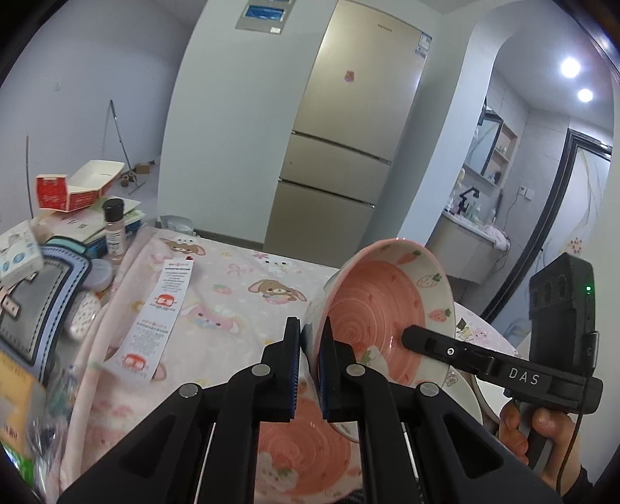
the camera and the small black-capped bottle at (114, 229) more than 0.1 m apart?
yes
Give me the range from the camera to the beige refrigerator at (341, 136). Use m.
1.016 m
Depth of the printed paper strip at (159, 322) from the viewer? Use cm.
26.2 cm
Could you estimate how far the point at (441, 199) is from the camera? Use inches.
50.6 in
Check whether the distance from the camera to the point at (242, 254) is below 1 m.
yes
